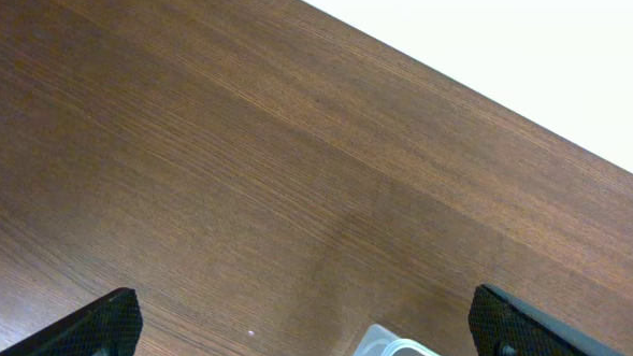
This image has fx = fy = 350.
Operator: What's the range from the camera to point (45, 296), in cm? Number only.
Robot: 35.9
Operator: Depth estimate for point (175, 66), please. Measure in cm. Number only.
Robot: 41.4
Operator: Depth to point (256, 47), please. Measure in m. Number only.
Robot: 0.428
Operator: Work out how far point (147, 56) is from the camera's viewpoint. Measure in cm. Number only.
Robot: 41.3
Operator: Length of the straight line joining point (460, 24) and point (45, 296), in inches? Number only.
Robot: 22.6
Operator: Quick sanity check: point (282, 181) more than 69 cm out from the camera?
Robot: No
